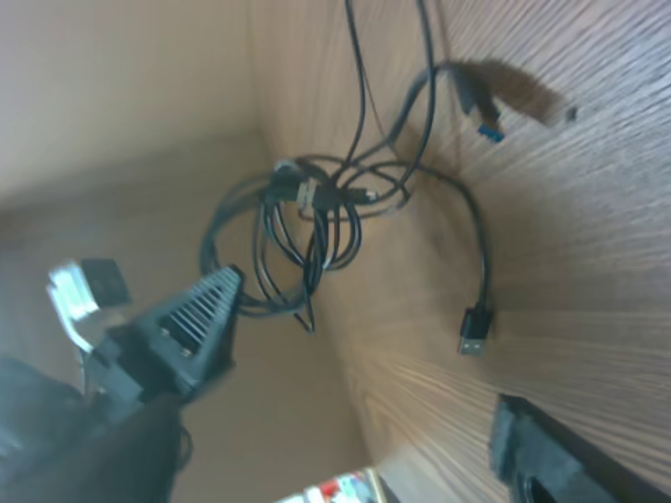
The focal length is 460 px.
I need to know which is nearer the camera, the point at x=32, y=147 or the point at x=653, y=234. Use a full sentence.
Measured from the camera, the closer of the point at x=32, y=147 and the point at x=653, y=234 is the point at x=653, y=234.

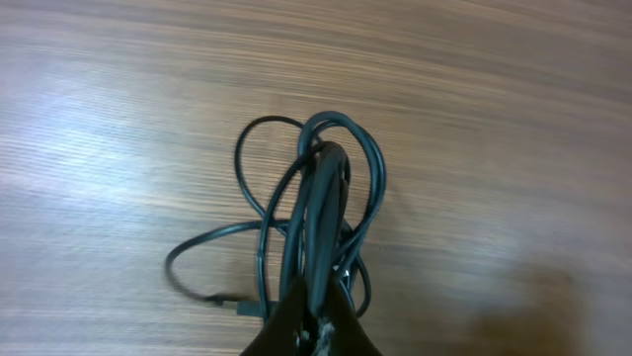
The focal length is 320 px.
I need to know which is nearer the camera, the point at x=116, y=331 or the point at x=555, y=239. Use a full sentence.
Measured from the camera, the closer of the point at x=116, y=331 and the point at x=555, y=239 is the point at x=116, y=331.

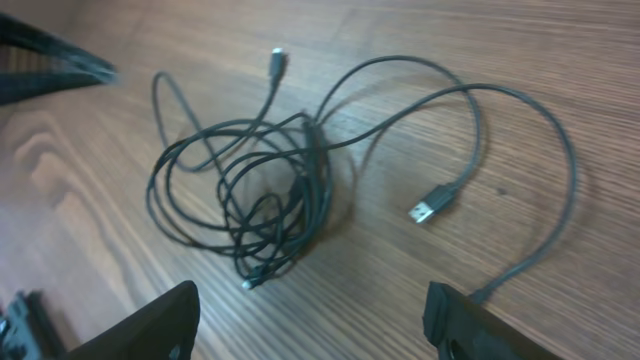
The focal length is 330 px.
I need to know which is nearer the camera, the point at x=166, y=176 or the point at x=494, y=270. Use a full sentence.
Measured from the camera, the closer of the point at x=166, y=176 and the point at x=494, y=270 is the point at x=494, y=270.

